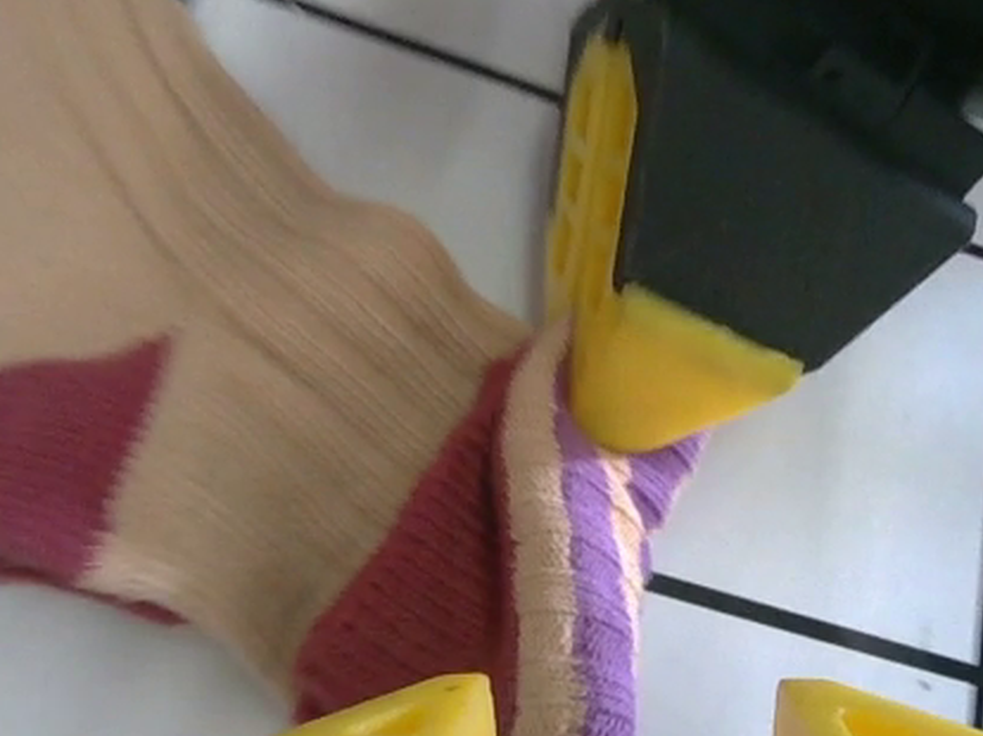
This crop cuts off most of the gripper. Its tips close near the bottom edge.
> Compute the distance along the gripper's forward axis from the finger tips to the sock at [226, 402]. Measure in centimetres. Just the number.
8
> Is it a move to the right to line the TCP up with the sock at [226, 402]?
no
